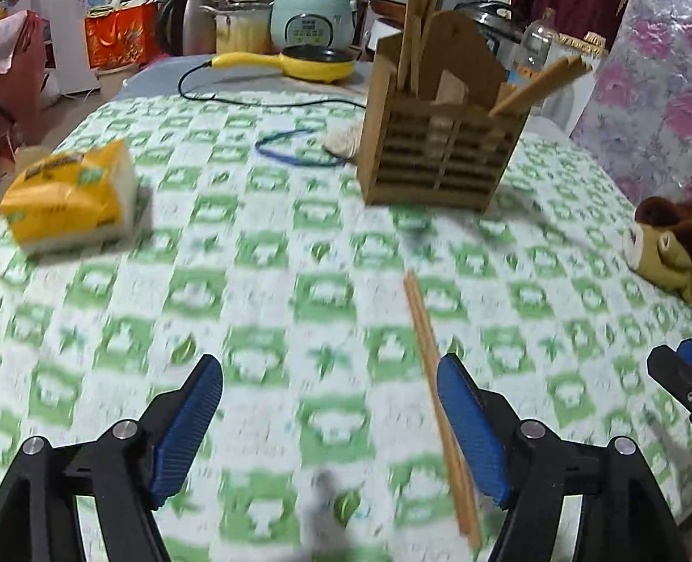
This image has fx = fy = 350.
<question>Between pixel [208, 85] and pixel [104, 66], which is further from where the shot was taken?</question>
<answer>Between pixel [104, 66] and pixel [208, 85], the one lying at greater depth is pixel [104, 66].</answer>
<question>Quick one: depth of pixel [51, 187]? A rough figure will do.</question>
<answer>Looking through the camera, pixel [51, 187] is about 20 centimeters away.</answer>
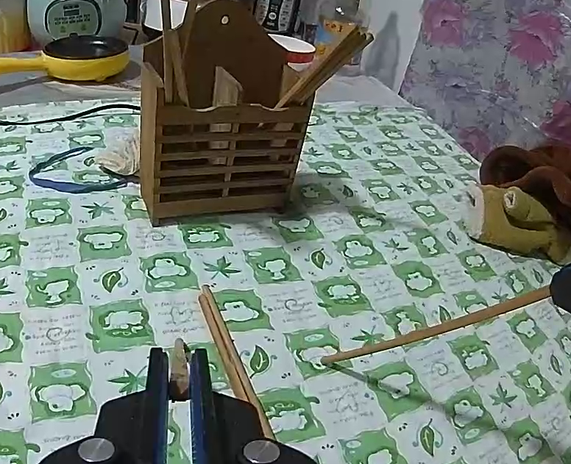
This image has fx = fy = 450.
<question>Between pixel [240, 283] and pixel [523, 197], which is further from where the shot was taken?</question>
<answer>Between pixel [523, 197] and pixel [240, 283], the one lying at greater depth is pixel [523, 197].</answer>
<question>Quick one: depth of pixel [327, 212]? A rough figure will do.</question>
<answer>Looking through the camera, pixel [327, 212] is about 48 centimeters away.</answer>
